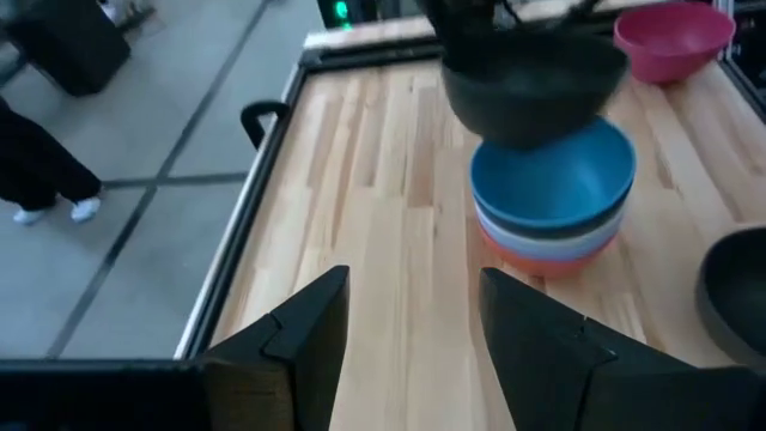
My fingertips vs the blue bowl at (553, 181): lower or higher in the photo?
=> lower
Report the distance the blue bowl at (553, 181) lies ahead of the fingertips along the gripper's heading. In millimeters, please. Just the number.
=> 324
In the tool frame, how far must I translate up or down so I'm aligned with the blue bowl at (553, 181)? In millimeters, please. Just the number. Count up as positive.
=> -52
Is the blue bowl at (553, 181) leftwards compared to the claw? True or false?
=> false
